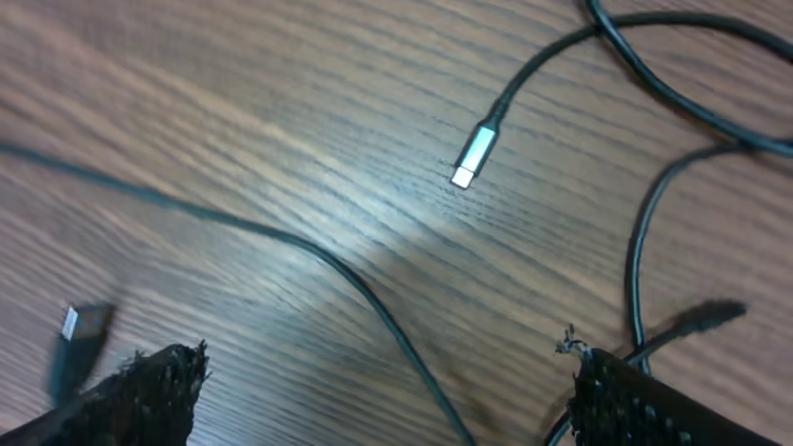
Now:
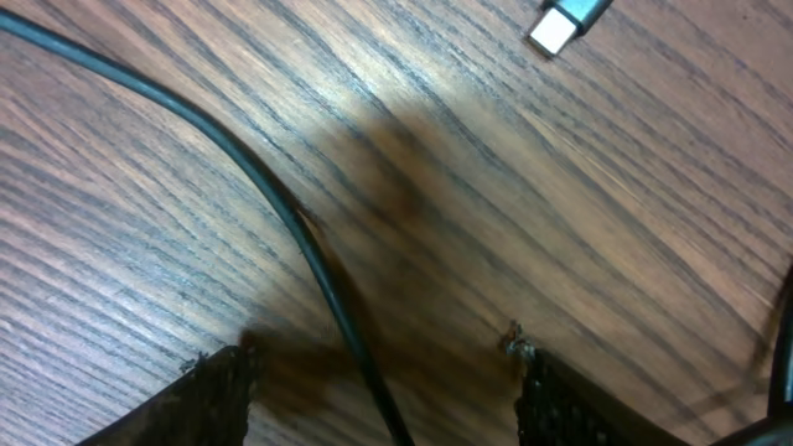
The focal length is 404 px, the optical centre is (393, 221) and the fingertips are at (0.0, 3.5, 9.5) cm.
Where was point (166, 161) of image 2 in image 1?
[282, 274]
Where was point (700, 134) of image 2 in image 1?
[552, 209]
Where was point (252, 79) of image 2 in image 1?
[321, 227]
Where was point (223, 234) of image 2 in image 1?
[316, 307]
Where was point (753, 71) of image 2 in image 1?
[568, 174]
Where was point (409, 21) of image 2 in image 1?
[392, 184]
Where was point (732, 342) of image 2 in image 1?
[607, 317]
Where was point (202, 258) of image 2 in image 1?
[305, 322]
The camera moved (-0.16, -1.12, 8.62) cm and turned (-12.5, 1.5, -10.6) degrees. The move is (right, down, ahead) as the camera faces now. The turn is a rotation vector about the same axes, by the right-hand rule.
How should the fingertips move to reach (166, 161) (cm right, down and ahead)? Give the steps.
In image 1: (282, 274)
Lens distortion: small
Corrected for the turn = (282, 274) rotated by (12.5, -1.5, 10.6) degrees = (271, 164)
Parallax in x = 271 - 166 = 105 px
Pixels from centre = 271 - 393 = -122 px
Depth = (focal length * move right - pixels from centre * move ahead) / parallax = (404 * (-0.16) - (-122) * 8.62) / 105 = (-64.64 - (-1051.64)) / 105 = 987 / 105 = 9.4 cm
Right of the camera = (x - centre x) * depth / focal length = (166 - 393) * 9.4 / 404 = -5.3 cm
Down from the camera = (y - centre y) * depth / focal length = (161 - 221) * 9.4 / 404 = -1.4 cm
Offset = (right, down, depth) - fingertips = (-5.3, -1.4, 9.4) - (0.0, 3.5, 9.5) = (-5.3, -4.9, -0.1) cm
Between the fingers? no
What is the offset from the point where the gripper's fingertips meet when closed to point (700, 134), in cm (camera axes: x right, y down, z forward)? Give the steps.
In image 1: (552, 209)
Lens distortion: small
Corrected for the turn = (552, 209) rotated by (12.5, -1.5, 10.6) degrees = (551, 149)
Parallax in x = 551 - 700 = -149 px
Pixels from centre = 551 - 393 = 158 px
Depth = (focal length * move right - pixels from centre * move ahead) / parallax = (404 * (-0.16) - 158 * 8.62) / (-149) = (-64.64 - 1361.96) / (-149) = -1426.6 / (-149) = 9.6 cm
Right of the camera ~ 7.5 cm
Down from the camera ~ -2.1 cm
Offset = (right, down, depth) - fingertips = (7.5, -2.1, 9.6) - (0.0, 3.5, 9.5) = (7.5, -5.6, 0.1) cm
Between the fingers? no
